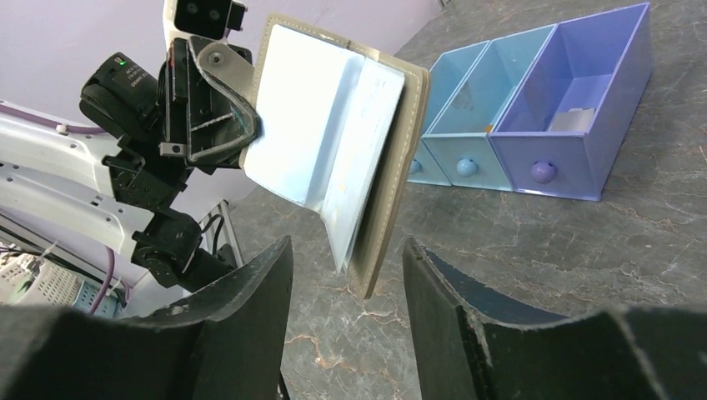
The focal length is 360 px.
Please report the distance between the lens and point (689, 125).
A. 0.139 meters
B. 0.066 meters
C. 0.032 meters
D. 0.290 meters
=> D
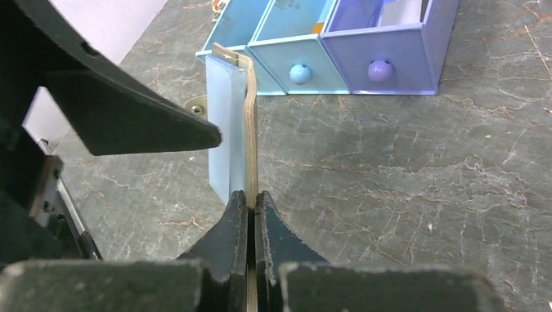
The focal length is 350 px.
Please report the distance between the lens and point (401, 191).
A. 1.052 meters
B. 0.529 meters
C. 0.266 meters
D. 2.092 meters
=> C
